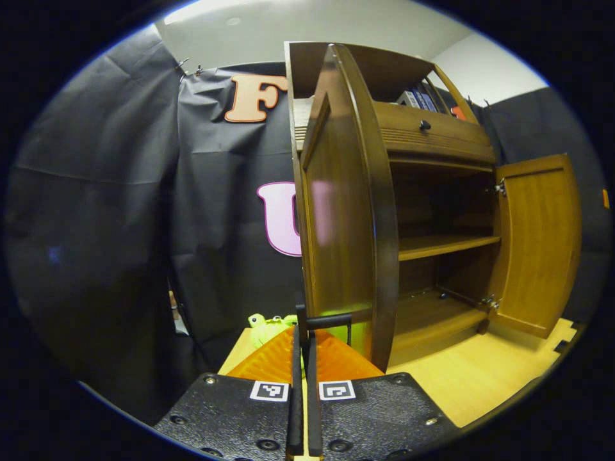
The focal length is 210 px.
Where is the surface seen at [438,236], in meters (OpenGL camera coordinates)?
(0.452, -0.022, -0.603)

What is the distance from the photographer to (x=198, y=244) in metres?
0.582

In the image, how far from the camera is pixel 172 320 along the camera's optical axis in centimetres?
49.1

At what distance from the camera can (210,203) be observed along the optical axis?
0.631 m

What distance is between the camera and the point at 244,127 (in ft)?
2.294

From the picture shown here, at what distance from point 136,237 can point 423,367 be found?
837 millimetres

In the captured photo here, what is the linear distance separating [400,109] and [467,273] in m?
0.652

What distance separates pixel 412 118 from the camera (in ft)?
1.167

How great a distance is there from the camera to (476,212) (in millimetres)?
496

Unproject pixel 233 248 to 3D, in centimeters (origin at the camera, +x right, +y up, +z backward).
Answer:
(-26.6, -7.1, -69.9)

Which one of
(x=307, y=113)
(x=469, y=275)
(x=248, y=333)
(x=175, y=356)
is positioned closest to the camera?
(x=307, y=113)

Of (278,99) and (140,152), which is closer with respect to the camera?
(140,152)

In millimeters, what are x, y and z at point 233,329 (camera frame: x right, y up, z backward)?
(-278, -423, -653)

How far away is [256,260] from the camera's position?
0.730 metres

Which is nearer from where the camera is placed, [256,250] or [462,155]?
[462,155]

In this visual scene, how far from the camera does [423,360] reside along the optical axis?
1.270ft

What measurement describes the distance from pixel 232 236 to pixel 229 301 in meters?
0.277

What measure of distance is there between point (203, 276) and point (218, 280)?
0.210ft

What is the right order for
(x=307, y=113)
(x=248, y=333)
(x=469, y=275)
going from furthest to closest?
(x=248, y=333)
(x=469, y=275)
(x=307, y=113)

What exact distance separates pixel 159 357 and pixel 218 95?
1112 mm

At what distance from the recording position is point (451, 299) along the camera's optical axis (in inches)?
24.78

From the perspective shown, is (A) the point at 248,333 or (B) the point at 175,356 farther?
(A) the point at 248,333

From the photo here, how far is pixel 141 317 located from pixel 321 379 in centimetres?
53.8
